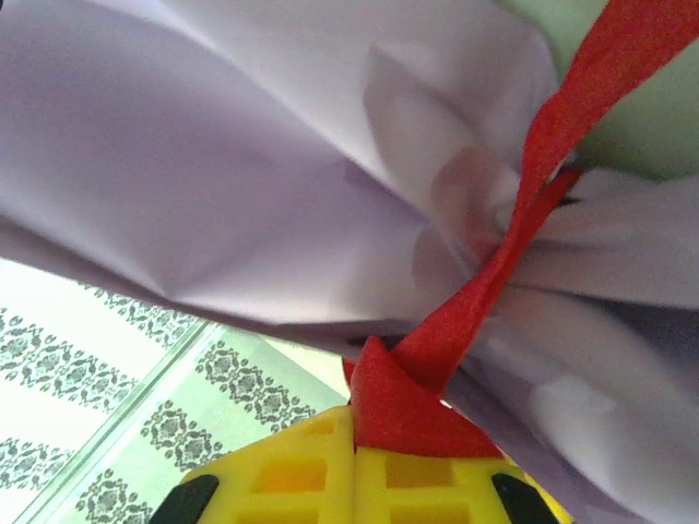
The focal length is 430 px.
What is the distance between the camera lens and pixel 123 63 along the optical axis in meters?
0.121

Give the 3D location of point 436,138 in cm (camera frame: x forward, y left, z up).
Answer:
(11.2, -2.3, 3.4)

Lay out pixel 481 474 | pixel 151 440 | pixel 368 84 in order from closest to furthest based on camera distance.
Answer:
pixel 481 474
pixel 368 84
pixel 151 440

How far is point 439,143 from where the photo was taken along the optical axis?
0.112m

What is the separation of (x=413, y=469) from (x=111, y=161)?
0.114 meters

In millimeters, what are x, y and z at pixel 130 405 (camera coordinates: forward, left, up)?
(729, 375, -238)

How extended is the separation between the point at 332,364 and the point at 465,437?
0.451m

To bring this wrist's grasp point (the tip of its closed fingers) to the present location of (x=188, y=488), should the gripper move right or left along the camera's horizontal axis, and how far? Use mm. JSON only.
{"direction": "left", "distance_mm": 24}

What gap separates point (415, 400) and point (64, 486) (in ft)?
2.694

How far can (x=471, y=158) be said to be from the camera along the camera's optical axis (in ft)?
0.372

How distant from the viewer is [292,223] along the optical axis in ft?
0.428

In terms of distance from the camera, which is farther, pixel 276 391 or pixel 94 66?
pixel 276 391

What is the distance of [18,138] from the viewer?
11.4 centimetres

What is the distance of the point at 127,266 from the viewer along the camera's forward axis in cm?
12.1

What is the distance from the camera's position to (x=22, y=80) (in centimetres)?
11.5

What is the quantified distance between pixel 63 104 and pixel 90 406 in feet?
2.254

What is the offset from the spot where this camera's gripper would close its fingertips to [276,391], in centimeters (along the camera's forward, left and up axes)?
(66.3, 12.9, -18.4)

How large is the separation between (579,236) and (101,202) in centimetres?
12.9

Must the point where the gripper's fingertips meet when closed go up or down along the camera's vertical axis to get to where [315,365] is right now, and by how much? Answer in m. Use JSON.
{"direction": "down", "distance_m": 0.100}

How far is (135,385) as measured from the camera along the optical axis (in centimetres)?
73.5

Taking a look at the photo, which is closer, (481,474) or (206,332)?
(481,474)

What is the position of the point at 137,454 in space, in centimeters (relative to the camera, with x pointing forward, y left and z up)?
(71.3, 35.6, -31.5)

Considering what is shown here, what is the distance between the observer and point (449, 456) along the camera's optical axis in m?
0.070

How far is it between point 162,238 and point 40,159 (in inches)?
1.47

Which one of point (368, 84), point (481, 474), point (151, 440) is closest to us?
point (481, 474)

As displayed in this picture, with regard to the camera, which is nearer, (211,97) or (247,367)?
(211,97)

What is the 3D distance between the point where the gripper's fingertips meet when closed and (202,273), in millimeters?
63
